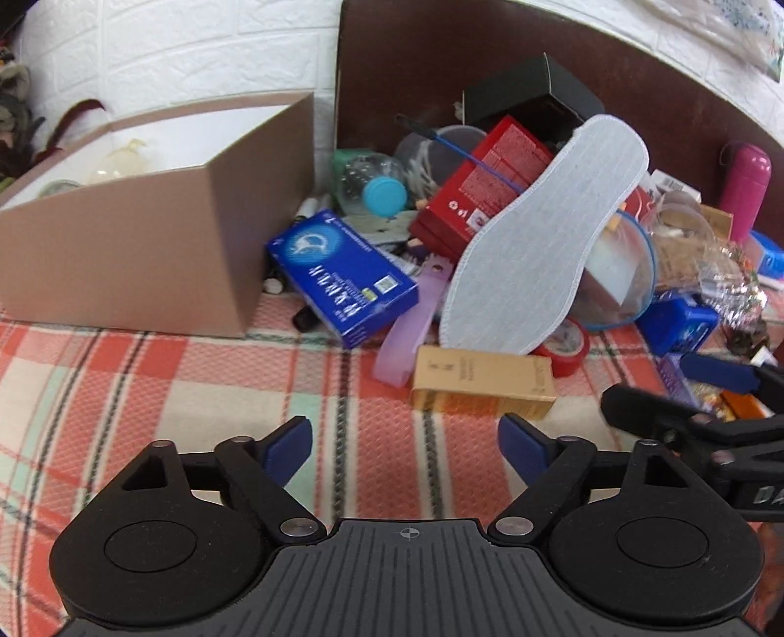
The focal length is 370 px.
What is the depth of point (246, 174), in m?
0.19
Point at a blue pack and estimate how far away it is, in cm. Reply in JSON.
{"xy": [349, 284], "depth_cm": 22.1}
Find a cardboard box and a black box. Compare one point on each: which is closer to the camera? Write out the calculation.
Cardboard box: pixel (461, 381), depth: about 19.7 cm
Black box: pixel (540, 93), depth: about 22.6 cm
Comparison: 19.7 < 22.6
Answer: cardboard box
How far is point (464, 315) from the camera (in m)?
0.23
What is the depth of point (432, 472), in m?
0.18
